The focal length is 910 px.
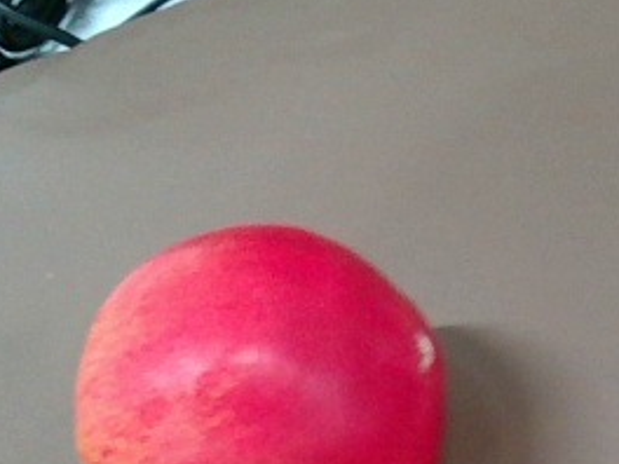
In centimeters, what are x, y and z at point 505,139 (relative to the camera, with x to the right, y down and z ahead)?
(5.4, -2.5, 25.3)

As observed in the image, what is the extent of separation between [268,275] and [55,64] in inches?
13.37

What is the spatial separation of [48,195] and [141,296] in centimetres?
23.4

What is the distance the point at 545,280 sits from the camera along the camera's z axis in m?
0.216

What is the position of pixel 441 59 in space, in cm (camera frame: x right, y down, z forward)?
(4.2, -5.3, 29.2)

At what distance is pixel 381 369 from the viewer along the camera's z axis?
16.9 centimetres

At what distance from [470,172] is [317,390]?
11.1cm

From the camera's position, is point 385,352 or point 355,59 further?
point 355,59

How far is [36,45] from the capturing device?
518 mm

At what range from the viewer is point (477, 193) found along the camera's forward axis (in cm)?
24.7

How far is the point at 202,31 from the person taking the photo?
403 mm

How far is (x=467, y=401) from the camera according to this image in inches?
8.18

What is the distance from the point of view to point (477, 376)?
8.31 inches

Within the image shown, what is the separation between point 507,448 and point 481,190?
0.261 ft

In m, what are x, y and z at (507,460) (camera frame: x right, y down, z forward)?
(0.043, 0.050, 0.192)

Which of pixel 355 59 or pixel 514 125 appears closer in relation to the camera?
pixel 514 125

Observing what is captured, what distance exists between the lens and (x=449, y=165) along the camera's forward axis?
0.858ft

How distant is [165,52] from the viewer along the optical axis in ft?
1.357

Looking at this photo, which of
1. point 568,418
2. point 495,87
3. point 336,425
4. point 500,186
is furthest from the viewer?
point 495,87

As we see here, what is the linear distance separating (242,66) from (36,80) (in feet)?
0.528

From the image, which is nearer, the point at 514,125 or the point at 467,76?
the point at 514,125

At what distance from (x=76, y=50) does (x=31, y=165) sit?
72 millimetres

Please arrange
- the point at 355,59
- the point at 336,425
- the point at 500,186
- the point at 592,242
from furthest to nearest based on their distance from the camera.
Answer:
1. the point at 355,59
2. the point at 500,186
3. the point at 592,242
4. the point at 336,425
